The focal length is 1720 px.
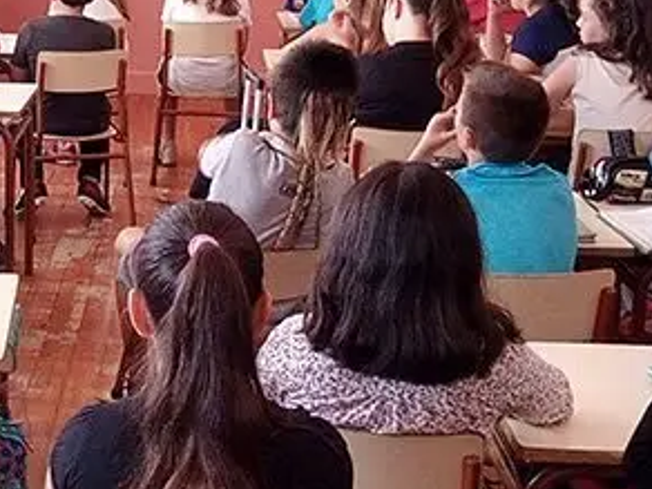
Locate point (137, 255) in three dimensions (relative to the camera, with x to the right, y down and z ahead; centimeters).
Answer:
(-25, 2, 232)

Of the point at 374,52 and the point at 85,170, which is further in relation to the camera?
the point at 85,170

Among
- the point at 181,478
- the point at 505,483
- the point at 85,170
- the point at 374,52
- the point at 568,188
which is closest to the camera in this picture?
the point at 181,478

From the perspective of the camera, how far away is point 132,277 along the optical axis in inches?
91.5

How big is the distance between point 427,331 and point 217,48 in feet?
13.3

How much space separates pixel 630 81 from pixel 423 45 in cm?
59

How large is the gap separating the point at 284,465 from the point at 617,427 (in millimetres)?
727

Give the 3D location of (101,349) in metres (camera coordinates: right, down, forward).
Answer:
(-0.64, 0.30, 4.94)

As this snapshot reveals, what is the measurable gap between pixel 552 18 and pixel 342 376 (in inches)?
127

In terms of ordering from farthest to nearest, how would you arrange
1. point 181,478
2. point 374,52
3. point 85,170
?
point 85,170 > point 374,52 > point 181,478

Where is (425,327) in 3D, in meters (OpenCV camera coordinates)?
(0.14, 0.12, 2.53)

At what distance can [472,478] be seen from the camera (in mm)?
2484

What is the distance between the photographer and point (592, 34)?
5.07m

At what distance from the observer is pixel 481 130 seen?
3.55 meters

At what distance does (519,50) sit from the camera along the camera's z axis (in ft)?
18.4

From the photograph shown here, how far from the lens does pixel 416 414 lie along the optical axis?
2533 mm

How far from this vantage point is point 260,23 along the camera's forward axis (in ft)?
29.5

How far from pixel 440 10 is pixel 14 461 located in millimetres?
2550

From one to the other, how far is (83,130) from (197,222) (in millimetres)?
3745

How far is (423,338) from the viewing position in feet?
8.27

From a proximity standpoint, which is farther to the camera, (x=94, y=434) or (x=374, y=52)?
(x=374, y=52)

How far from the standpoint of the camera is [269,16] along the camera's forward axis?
8.95 meters
